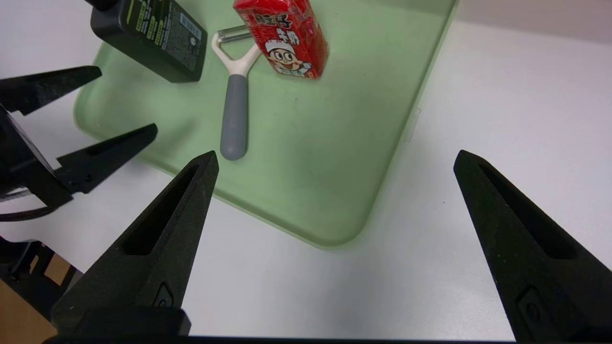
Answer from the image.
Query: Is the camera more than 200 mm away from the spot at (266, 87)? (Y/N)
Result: Y
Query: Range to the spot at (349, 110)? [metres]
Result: roughly 0.278 m
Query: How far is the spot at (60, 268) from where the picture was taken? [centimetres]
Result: roughly 46.7 cm
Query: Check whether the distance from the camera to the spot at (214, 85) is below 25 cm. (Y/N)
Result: N
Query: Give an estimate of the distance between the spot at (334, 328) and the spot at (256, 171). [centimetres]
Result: roughly 15.3 cm
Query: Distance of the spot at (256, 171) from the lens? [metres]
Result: roughly 0.296 m
